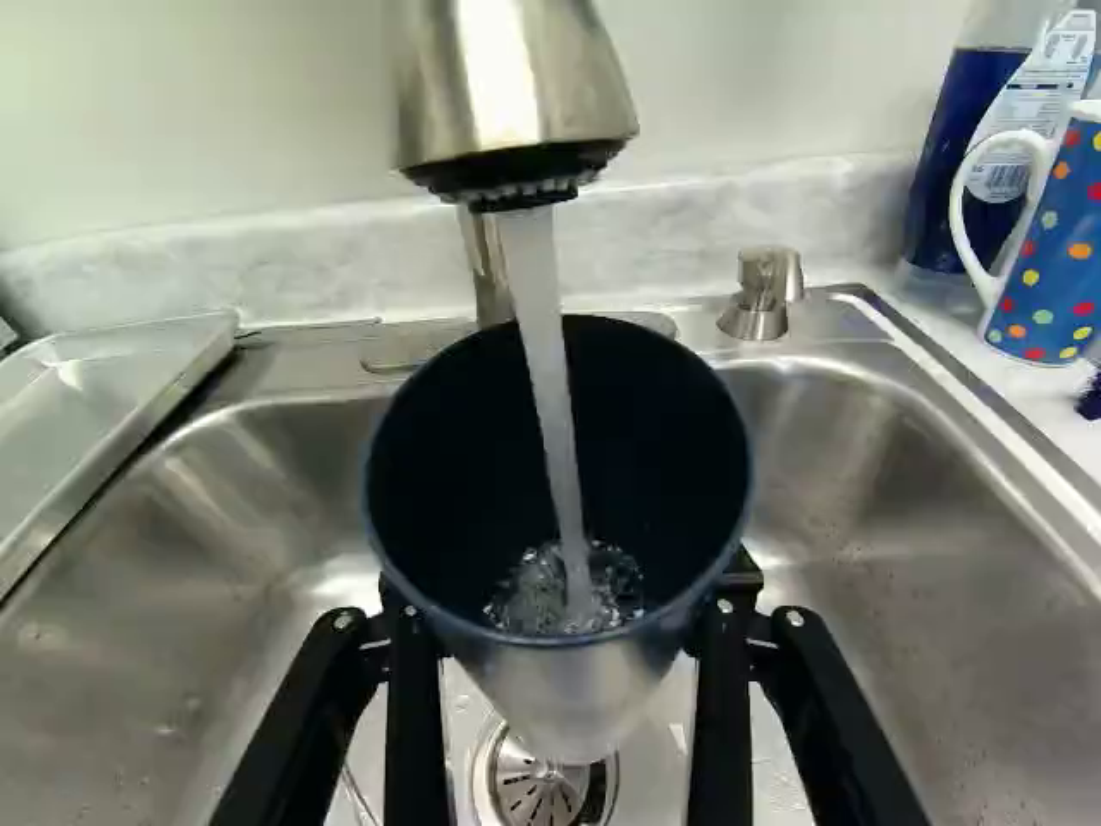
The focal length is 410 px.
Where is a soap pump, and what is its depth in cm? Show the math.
Location: (761, 296)
Edge pixels: (751, 339), (779, 246)
Span in pixels = sqrt((779 - 751)**2 + (339 - 246)**2) = 97 px
Physical span ~ 6.5 cm
Distance = focal length * physical span / span in pixels = 410 * 6.5 / 97 = 27.5 cm
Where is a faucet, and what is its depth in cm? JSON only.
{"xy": [516, 85], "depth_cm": 6.8}
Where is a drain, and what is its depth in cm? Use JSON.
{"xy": [525, 795], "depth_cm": 29.2}
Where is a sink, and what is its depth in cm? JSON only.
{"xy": [190, 551], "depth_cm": 27.5}
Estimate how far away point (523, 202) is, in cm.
8.0
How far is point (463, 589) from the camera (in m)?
0.147
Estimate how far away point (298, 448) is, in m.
0.331
